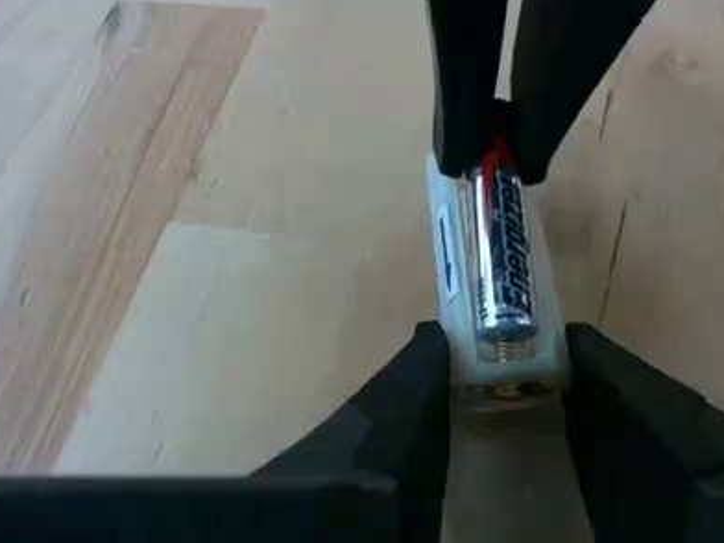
How close are the fingertips to the silver battery near 505,259, distance-wise? Measure in mm. 21 millimetres.
Find the gripper displacement, left-right and up-down in the camera view, that aligns it with the narrow white holder near 447,263. Measure in mm. Left by 11 millimetres, up by 17 millimetres.
Where along the depth axis is the narrow white holder near 447,263, counting from the camera? Measure in mm. 105 millimetres.
